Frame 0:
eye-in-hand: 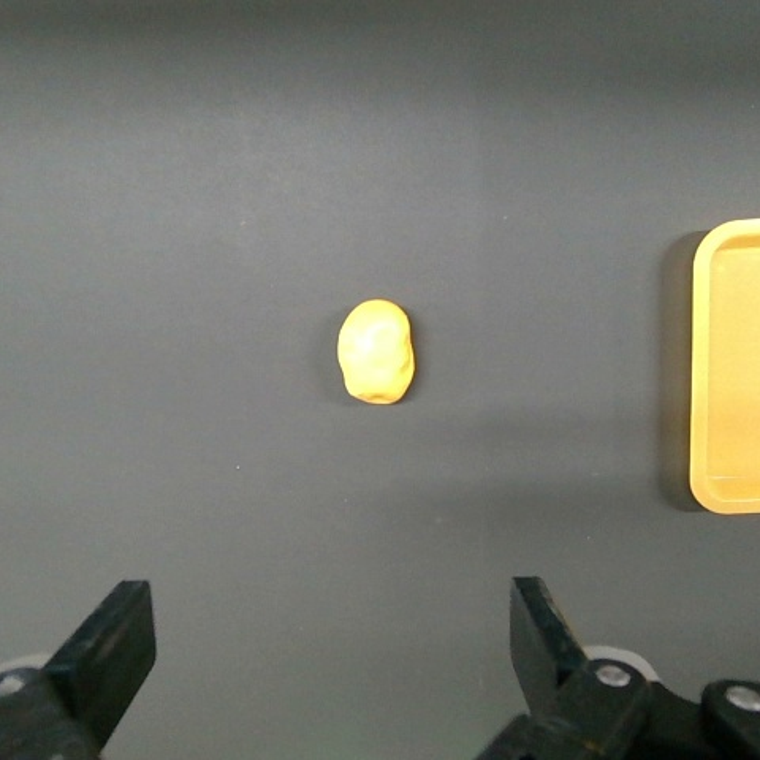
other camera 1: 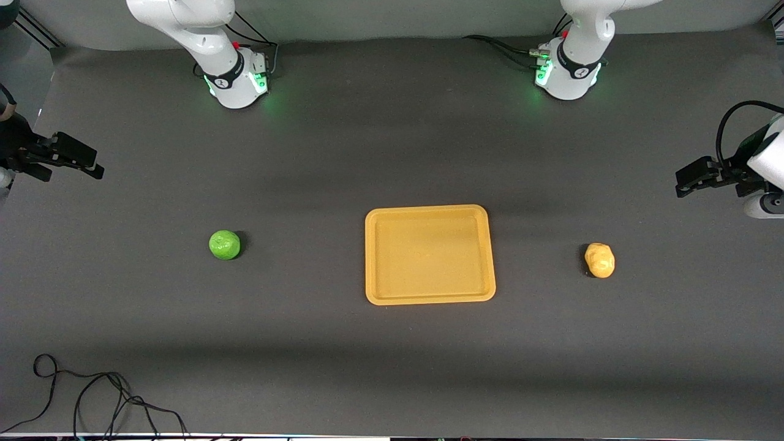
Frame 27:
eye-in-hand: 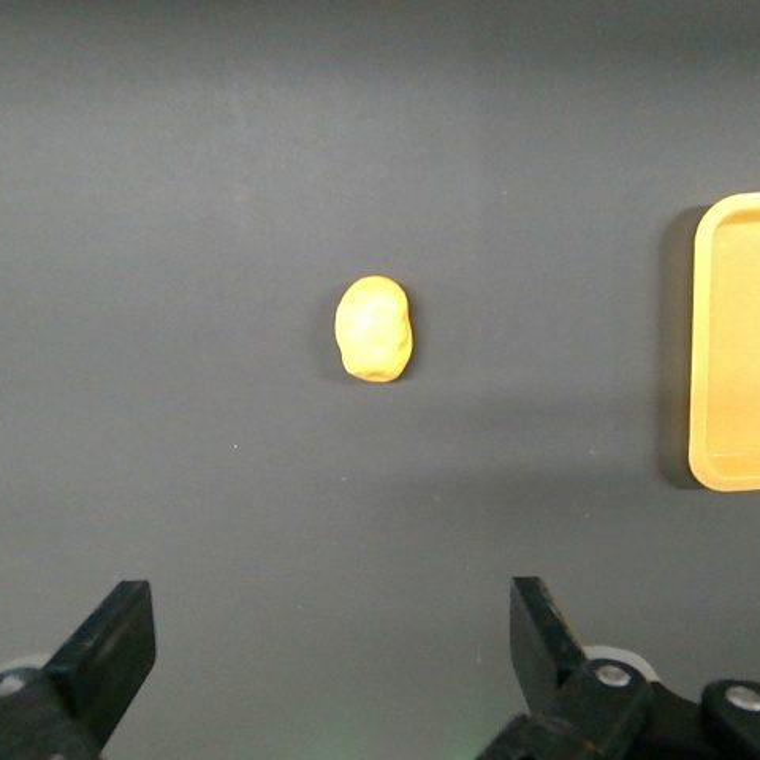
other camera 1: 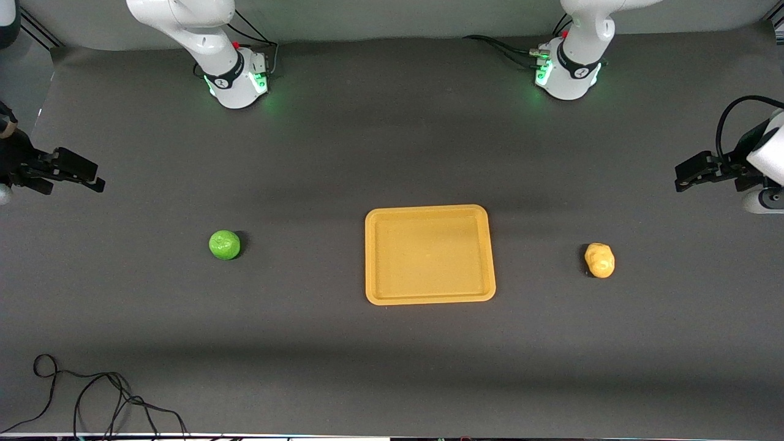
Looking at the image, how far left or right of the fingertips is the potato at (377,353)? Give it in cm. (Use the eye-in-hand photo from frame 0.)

right: 1.4

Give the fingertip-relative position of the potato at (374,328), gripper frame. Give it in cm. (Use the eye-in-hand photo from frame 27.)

right: 1.1, up: 8.0, forward: 36.3

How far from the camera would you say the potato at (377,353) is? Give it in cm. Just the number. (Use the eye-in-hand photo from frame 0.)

52.4

